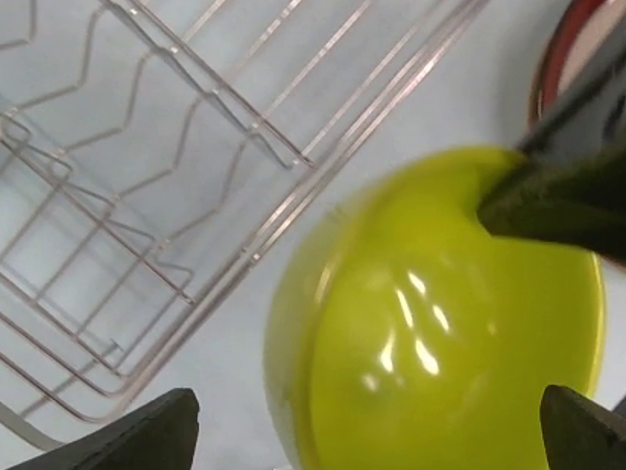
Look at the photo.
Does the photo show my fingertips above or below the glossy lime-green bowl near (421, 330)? below
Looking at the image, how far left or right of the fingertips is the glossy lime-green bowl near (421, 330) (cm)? right: 1.9 centimetres
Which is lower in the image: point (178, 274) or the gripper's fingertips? the gripper's fingertips
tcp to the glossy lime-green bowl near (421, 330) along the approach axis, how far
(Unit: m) 0.047 metres
